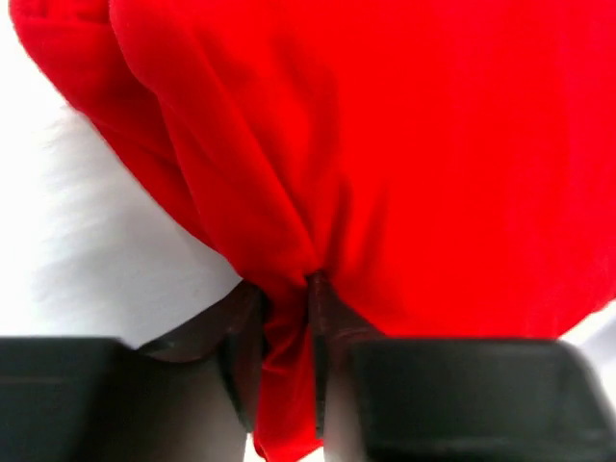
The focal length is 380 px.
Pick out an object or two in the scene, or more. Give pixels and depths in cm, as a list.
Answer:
- red cloth [385,154]: 14.7 cm

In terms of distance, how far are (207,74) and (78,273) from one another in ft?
0.25

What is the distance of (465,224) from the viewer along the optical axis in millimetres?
171

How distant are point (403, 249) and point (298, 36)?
0.296 ft

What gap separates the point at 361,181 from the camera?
0.14m

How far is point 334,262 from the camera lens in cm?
14.5

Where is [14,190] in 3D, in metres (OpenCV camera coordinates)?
(-0.083, -0.013, 0.108)

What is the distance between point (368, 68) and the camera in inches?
5.27

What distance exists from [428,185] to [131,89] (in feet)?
0.38

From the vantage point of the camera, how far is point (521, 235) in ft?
0.60

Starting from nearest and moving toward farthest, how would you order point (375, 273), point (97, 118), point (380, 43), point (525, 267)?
1. point (97, 118)
2. point (380, 43)
3. point (375, 273)
4. point (525, 267)

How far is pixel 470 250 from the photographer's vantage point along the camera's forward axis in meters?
0.17

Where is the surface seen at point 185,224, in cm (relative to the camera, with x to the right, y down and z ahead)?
(-4.0, -0.3, 12.9)

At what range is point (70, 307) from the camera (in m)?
0.12

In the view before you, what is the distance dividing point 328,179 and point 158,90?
6.2 cm

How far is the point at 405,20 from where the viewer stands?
0.439 feet

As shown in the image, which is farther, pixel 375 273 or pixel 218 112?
pixel 375 273

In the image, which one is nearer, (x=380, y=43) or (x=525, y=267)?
(x=380, y=43)
